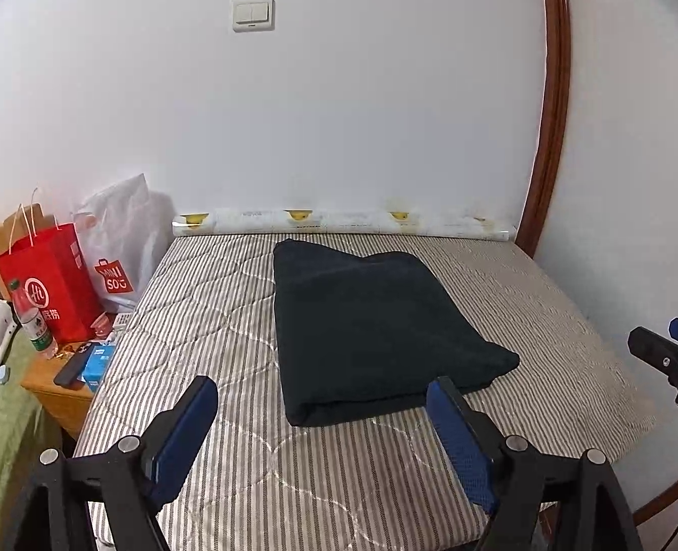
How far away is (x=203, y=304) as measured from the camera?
468mm

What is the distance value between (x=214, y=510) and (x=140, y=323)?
325mm

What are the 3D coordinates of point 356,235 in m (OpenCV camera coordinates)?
(0.041, -0.094, 0.723)

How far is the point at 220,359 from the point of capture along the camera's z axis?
1.215 feet

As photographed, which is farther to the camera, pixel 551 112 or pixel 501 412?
pixel 551 112

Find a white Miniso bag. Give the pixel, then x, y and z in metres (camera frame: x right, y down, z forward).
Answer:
(122, 244), at (-0.481, -0.079, 0.573)

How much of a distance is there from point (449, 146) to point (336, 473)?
2.426 ft

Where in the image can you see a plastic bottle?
(32, 322)

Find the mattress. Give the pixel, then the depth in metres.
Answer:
[236, 330], 0.422 metres

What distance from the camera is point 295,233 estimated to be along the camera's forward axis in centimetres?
70.4

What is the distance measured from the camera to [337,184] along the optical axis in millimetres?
720

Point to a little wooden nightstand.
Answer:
(62, 393)

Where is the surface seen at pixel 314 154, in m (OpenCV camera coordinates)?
(-0.053, -0.280, 0.678)

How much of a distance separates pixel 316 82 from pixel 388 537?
2.536 feet

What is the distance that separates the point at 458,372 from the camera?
35.0 cm

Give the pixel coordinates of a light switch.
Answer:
(252, 14)

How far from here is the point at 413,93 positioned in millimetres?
631

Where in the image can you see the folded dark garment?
[372,324]

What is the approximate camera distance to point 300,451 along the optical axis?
26.9 centimetres

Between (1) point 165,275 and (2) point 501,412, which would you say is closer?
(2) point 501,412

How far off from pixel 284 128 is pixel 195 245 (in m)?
0.332

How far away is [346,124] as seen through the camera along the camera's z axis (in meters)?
0.653

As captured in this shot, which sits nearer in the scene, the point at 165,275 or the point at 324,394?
the point at 324,394
